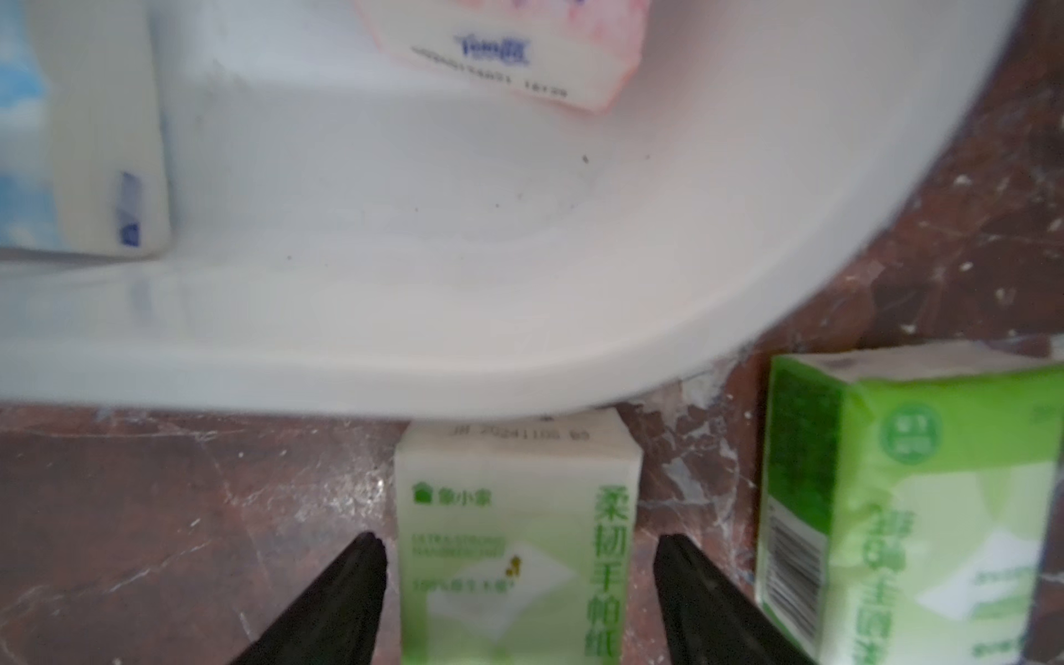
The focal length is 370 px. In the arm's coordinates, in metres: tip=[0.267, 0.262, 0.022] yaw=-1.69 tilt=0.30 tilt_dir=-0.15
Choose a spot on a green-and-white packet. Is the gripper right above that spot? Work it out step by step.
Green-and-white packet: at (506, 513)
Going straight down, the gripper lands at: (521, 547)
Gap right in the image ≈ -0.003 m
Gap up in the image ≈ 0.018 m
Image right, in the arm's axes = (cos(yaw), sin(yaw)) = (cos(-1.69), sin(-1.69)) = (-0.119, -0.993)
Image up, in the arm's axes = (-sin(yaw), cos(yaw)) = (0.993, -0.119)
Move = gap right * image right + gap up * image up = -0.003 * (-0.119, -0.993) + 0.018 * (0.993, -0.119) = (0.018, 0.001) m
New position = tip + move = (0.267, 0.262) + (0.018, 0.001) = (0.285, 0.263) m
Distance to move = sqrt(0.018^2 + 0.001^2) = 0.018 m
Lined up (within 0.02 m)? 0.018 < 0.02, so yes
